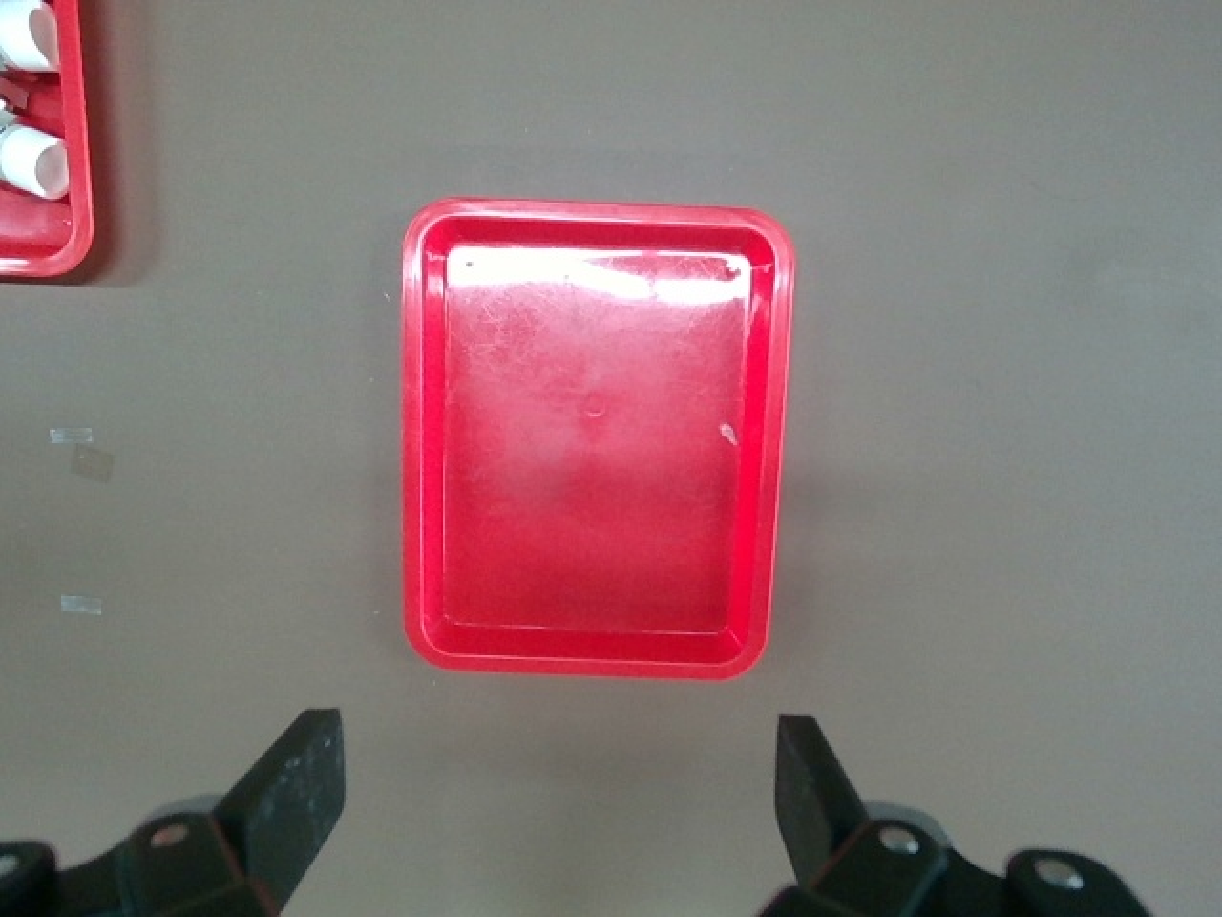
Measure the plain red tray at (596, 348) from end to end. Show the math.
Actual size ≈ 32.9 cm
Endpoints: (584, 672), (600, 204)
Size in the image = sqrt((600 - 584)^2 + (672 - 204)^2) = 468 px
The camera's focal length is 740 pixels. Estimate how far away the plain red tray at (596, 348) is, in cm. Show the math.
Depth = focal length * actual size / size in the image = 740 * 32.9 / 468 = 52.0 cm
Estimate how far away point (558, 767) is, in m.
0.59
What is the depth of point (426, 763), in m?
0.59
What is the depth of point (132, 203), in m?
0.52
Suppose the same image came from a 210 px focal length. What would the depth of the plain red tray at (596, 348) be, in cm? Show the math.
Depth = focal length * actual size / size in the image = 210 * 32.9 / 468 = 14.8 cm
